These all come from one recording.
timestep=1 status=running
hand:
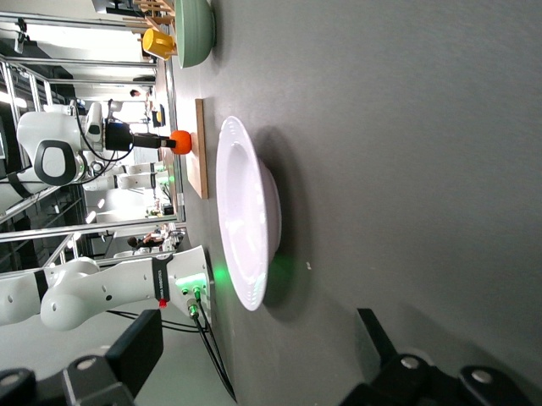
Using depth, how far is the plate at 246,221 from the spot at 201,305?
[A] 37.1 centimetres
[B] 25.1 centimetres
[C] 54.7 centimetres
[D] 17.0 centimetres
[C] 54.7 centimetres
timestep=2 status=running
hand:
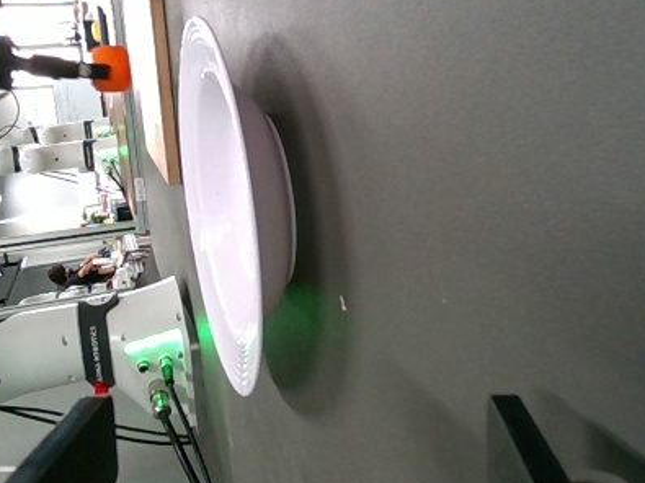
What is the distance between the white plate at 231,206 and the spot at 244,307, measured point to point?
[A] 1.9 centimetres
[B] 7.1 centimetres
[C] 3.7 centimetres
[B] 7.1 centimetres
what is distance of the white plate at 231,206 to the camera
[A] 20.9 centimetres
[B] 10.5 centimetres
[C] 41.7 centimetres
[C] 41.7 centimetres
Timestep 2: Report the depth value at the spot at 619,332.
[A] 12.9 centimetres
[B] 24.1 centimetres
[A] 12.9 centimetres
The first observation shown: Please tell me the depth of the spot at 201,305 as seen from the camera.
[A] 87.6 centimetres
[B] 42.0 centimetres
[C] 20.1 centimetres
[A] 87.6 centimetres
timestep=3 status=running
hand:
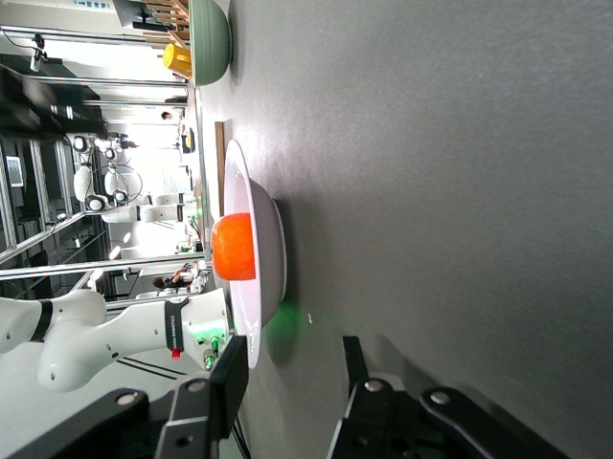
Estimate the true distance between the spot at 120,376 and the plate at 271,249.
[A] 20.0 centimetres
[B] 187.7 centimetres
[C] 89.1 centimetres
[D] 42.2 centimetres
[C] 89.1 centimetres
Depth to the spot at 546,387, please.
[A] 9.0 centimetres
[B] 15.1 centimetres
[A] 9.0 centimetres
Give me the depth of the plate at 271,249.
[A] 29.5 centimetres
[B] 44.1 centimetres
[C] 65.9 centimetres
[A] 29.5 centimetres
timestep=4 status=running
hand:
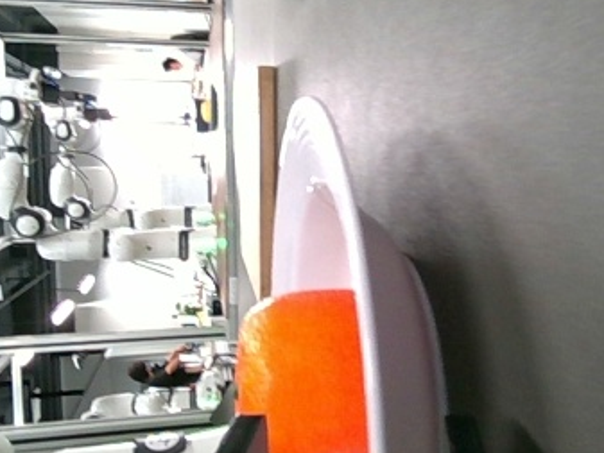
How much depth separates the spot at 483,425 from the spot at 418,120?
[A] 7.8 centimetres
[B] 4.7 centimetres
[B] 4.7 centimetres
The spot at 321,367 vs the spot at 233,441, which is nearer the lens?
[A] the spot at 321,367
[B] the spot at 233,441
[B] the spot at 233,441
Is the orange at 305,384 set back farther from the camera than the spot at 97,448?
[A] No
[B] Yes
[A] No
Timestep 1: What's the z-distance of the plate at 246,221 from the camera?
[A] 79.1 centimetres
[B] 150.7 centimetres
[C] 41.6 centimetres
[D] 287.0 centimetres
[C] 41.6 centimetres
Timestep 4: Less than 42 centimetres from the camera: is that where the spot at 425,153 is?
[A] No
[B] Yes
[B] Yes
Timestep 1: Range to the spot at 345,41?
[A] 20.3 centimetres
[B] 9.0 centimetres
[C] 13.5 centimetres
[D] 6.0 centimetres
[A] 20.3 centimetres
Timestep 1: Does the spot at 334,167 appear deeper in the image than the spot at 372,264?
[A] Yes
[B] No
[A] Yes
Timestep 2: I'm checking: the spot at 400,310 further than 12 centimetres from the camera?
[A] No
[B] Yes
[B] Yes
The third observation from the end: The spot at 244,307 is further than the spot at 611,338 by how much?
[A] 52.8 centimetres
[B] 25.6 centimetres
[B] 25.6 centimetres
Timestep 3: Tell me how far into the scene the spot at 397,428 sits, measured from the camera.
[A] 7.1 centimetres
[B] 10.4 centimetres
[B] 10.4 centimetres
